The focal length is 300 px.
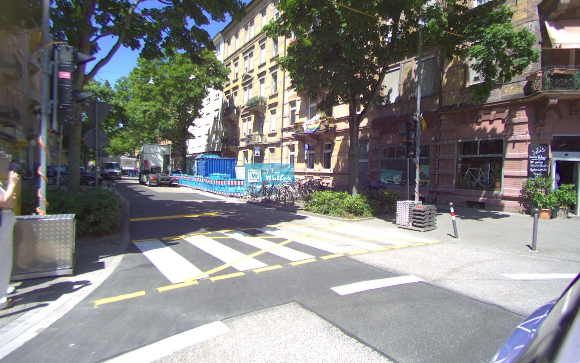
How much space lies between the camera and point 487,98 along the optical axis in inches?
500

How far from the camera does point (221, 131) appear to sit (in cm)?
3657

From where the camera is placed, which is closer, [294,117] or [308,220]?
[308,220]

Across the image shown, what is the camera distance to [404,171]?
52.7 ft

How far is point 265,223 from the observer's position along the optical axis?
29.7 ft

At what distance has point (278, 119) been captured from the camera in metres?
26.2

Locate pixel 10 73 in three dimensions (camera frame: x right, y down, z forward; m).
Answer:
(-3.84, -1.39, 4.17)

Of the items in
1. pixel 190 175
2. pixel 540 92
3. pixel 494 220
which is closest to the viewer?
pixel 494 220

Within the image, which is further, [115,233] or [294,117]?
[294,117]

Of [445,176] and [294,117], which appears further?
[294,117]

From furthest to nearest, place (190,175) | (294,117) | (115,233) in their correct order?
(294,117), (190,175), (115,233)

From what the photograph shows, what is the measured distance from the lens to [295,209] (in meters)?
12.5

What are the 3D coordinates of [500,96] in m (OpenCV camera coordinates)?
(8.82, -3.22, 12.33)

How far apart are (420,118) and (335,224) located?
29.4 feet

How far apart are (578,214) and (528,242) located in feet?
22.5

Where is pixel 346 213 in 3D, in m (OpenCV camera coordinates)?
(2.21, 1.25, 11.03)

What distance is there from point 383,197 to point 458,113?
18.0ft

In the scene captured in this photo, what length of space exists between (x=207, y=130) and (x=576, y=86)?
37.0 metres

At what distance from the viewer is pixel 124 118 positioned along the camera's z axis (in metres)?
27.0

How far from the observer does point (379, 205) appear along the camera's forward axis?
39.5ft

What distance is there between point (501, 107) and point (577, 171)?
3634 millimetres

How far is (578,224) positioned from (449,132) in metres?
5.95

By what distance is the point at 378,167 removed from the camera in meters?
17.4
